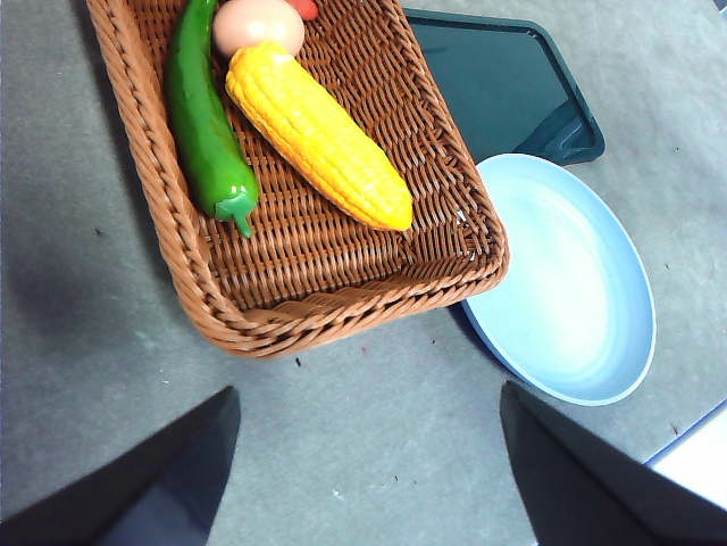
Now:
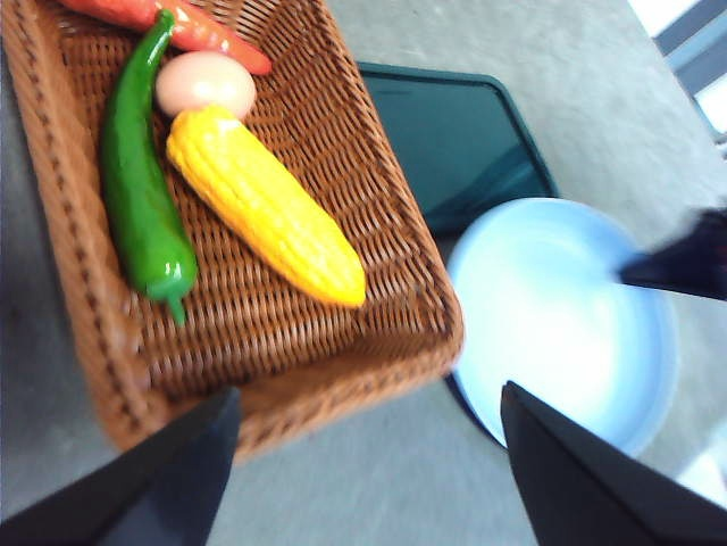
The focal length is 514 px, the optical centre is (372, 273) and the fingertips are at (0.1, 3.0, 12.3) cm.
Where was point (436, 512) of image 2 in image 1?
[482, 426]
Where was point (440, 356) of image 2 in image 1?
[484, 274]
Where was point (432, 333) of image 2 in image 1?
[476, 256]
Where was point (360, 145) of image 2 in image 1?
[405, 81]
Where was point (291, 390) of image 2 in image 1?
[347, 299]
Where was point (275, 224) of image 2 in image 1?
[327, 151]
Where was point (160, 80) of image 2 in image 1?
[217, 22]
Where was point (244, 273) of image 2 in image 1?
[299, 203]
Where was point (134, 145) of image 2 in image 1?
[197, 79]
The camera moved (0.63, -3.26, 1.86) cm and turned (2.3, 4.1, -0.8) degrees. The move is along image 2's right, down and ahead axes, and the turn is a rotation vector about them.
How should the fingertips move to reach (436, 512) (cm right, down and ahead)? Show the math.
Same point in image 1: (482, 426)
Lens distortion: small
Without the rotation = (482, 426) rotated by (-2.3, -4.1, 0.8) degrees = (443, 448)
Parallax in y = 448 - 512 = -64 px
Pixels from centre = 448 - 273 = 175 px
Depth = (focal length × move down - pixels from centre × move ahead) / parallax = (514 × (-3.26) - 175 × 1.86) / (-64) = (-1675.64 - 325.5) / (-64) = -2001.14 / (-64) = 31.3 cm
Right of the camera = (x - centre x) × depth / focal length = (436 - 372) × 31.3 / 514 = 3.9 cm
Down from the camera = (y - centre y) × depth / focal length = (512 - 273) × 31.3 / 514 = 14.6 cm
Offset = (right, down, depth) - fingertips = (3.9, 14.6, 31.3) - (0.1, 3.0, 12.3) = (3.8, 11.6, 19.0) cm
Between the fingers? no
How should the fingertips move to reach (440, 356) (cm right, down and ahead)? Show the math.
Same point in image 1: (484, 274)
Lens distortion: small
Without the rotation = (484, 274) rotated by (-2.3, -4.1, 0.8) degrees = (446, 296)
Parallax in y = 296 - 356 = -60 px
Pixels from centre = 296 - 273 = 23 px
Depth = (focal length × move down - pixels from centre × move ahead) / parallax = (514 × (-3.26) - 23 × 1.86) / (-60) = (-1675.64 - 42.78) / (-60) = -1718.42 / (-60) = 28.6 cm
Right of the camera = (x - centre x) × depth / focal length = (440 - 372) × 28.6 / 514 = 3.8 cm
Down from the camera = (y - centre y) × depth / focal length = (356 - 273) × 28.6 / 514 = 4.6 cm
Offset = (right, down, depth) - fingertips = (3.8, 4.6, 28.6) - (0.1, 3.0, 12.3) = (3.7, 1.6, 16.3) cm
Between the fingers? no
